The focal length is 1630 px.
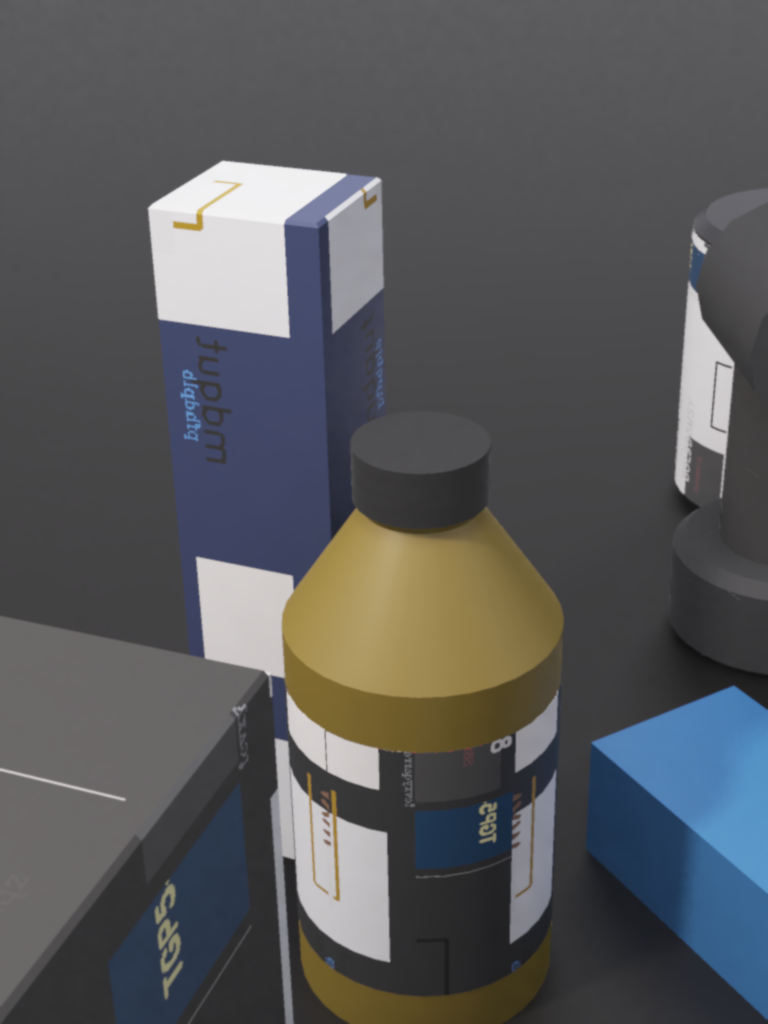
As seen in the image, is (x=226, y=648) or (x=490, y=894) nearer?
(x=490, y=894)

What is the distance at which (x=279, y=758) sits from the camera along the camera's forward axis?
431mm

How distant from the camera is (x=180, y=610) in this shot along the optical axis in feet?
1.840

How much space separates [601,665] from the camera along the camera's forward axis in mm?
527

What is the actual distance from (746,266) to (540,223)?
43.6cm

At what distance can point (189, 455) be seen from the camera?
0.396 m

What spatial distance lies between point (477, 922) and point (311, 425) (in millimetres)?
121

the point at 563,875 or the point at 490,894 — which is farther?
the point at 563,875

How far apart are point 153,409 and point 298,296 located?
0.350 metres

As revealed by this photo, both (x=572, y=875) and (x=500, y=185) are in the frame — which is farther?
(x=500, y=185)

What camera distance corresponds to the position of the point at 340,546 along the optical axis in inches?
13.99

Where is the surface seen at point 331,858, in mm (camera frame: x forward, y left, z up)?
(373, 12, -79)

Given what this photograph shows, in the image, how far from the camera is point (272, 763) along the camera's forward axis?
23.4 cm

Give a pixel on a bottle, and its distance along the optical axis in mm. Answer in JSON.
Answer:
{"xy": [423, 740], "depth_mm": 346}

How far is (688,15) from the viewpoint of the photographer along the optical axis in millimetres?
1363

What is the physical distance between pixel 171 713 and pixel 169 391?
0.181 meters

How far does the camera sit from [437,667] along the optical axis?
1.120 ft

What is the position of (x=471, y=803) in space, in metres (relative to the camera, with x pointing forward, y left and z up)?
(0.356, -0.019, -0.064)
